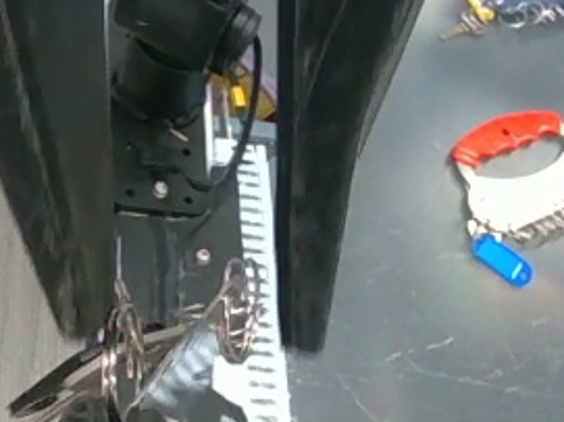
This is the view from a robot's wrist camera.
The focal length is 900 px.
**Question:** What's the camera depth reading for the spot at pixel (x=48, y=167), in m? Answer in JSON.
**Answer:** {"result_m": 0.117}

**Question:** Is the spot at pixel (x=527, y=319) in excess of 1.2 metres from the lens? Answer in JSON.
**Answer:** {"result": false}

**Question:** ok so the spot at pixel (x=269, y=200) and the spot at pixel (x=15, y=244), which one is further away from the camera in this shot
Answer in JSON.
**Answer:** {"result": "spot at pixel (x=269, y=200)"}

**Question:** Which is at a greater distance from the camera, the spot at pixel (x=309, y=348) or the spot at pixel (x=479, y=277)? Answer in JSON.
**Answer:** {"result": "spot at pixel (x=479, y=277)"}

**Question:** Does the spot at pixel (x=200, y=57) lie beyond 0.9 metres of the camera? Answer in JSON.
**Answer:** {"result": false}

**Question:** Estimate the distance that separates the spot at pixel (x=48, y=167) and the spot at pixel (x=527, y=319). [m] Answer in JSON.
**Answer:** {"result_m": 0.595}

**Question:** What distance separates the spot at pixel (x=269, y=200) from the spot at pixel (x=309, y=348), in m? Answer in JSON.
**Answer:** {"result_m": 0.517}

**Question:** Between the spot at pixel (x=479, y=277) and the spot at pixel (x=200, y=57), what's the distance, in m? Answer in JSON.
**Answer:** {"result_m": 0.263}

